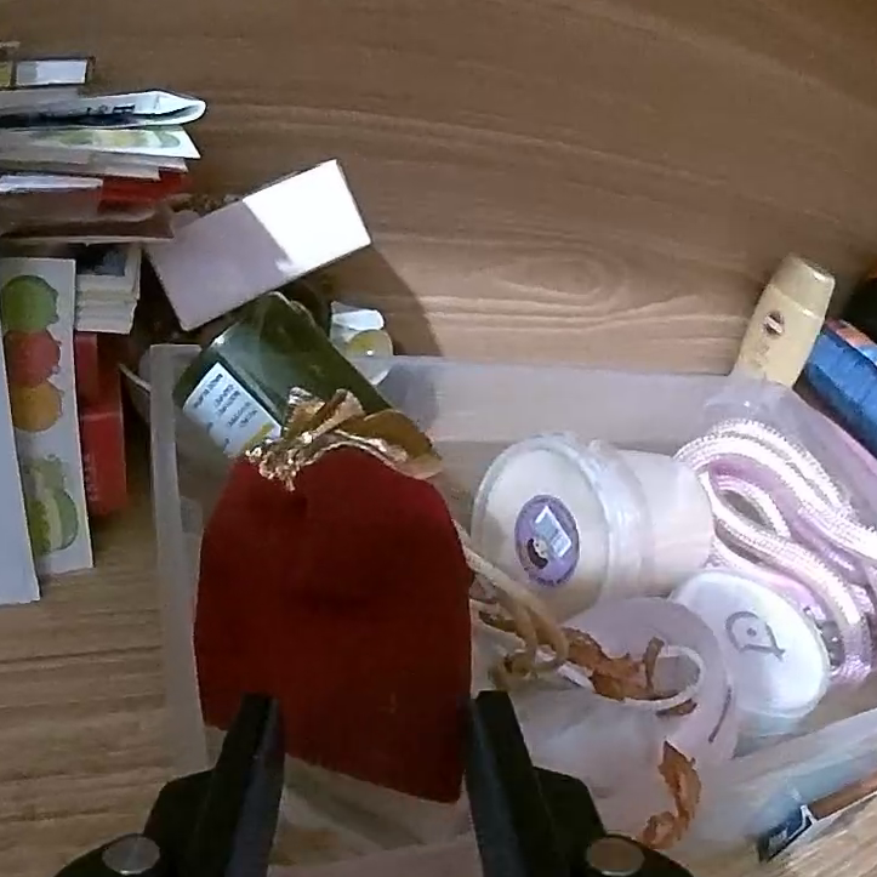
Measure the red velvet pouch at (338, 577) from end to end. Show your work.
Physical size ≈ 5.9 cm
Endpoints: (321, 766), (350, 448)
Apparent size = sqrt((350 - 321)^2 + (766 - 448)^2) = 319 px
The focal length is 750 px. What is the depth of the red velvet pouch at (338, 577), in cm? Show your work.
Distance = focal length * physical size / apparent size = 750 * 5.9 / 319 = 13.9 cm
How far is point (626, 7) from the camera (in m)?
0.273
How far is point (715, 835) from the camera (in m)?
0.175
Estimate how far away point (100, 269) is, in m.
0.196
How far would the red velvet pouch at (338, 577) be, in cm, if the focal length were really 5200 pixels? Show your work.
Distance = focal length * physical size / apparent size = 5200 * 5.9 / 319 = 96.2 cm
